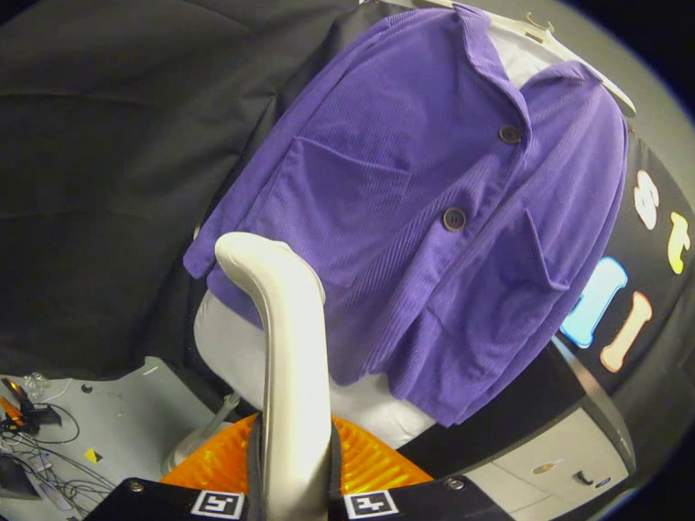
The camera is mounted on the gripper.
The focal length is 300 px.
### What's the z-distance of the point at (413,223) from the camera? No need to be exact. Don't use digits.
twenty-four centimetres

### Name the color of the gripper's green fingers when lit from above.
The gripper's fingers are orange, not green.

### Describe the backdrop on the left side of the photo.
It is a large, slightly wrinkled sheet of black fabric.

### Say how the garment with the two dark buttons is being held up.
hung on a hanger

